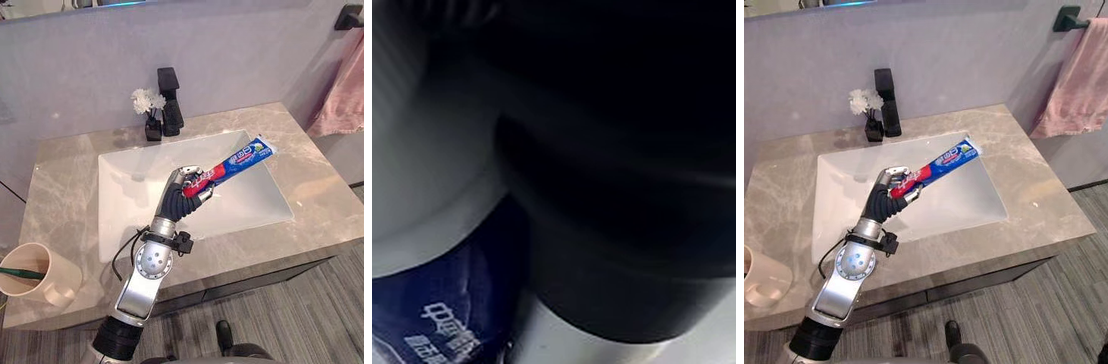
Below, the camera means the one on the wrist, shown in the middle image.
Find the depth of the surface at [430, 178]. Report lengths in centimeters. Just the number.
6.6
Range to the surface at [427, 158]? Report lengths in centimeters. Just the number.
6.5
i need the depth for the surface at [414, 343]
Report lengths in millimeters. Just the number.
77
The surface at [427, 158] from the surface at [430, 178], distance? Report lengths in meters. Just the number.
0.003
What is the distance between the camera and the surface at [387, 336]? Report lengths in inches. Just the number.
3.0
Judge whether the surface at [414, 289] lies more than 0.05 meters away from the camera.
Yes
